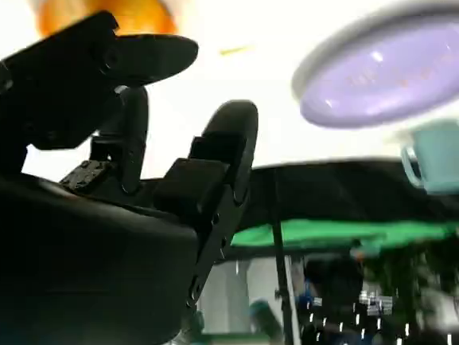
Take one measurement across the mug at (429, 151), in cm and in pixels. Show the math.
True size ≈ 11.3 cm
Opposite edges: (429, 124), (429, 193)
Size in pixels = 193 - 124 = 69 px
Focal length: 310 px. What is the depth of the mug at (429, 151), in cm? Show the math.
Depth = focal length * true size / size in pixels = 310 * 11.3 / 69 = 50.8 cm
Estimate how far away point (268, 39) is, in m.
0.28
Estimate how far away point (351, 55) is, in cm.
28.2
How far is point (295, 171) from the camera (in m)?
0.92
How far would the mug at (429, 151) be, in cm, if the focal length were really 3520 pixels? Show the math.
Depth = focal length * true size / size in pixels = 3520 * 11.3 / 69 = 576.5 cm
